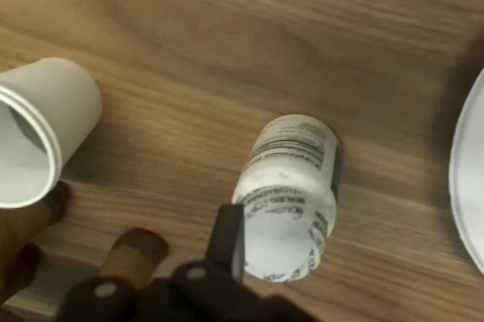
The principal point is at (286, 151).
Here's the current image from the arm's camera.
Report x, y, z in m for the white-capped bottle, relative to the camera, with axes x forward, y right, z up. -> (0.205, 0.001, -0.012)
